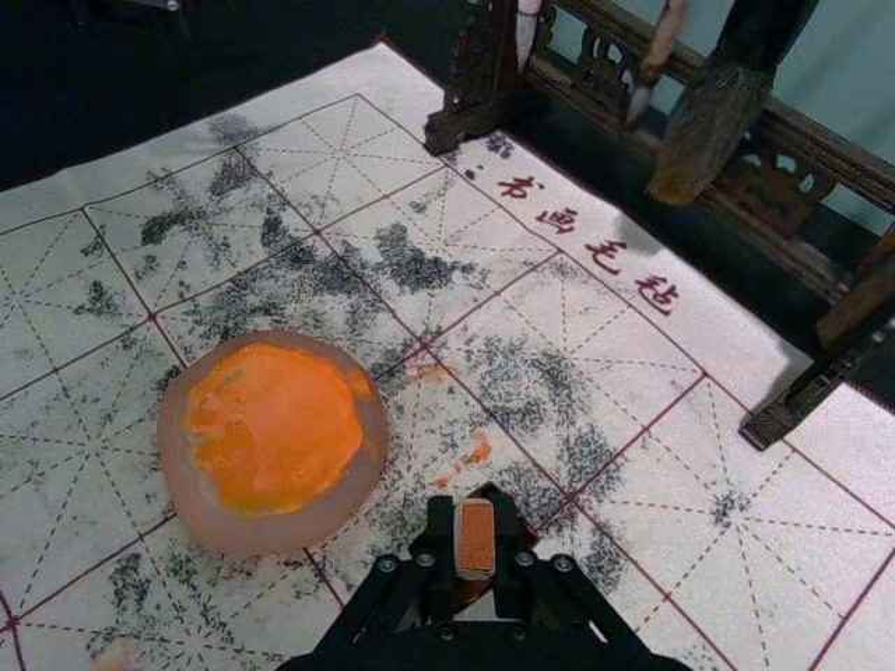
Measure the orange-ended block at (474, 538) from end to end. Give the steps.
Physical span: about 2.0 cm
Opposite edges: (474, 498), (474, 580)
Apparent span = 580 - 498 = 82 px
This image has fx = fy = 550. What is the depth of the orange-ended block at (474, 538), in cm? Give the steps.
Distance from the camera = focal length * physical span / apparent span = 550 * 2.0 / 82 = 13.4 cm
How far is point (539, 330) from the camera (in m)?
0.281
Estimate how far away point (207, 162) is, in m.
0.347
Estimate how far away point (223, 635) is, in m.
0.203
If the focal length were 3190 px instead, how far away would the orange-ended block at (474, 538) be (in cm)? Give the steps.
Distance from the camera = focal length * physical span / apparent span = 3190 * 2.0 / 82 = 77.8 cm
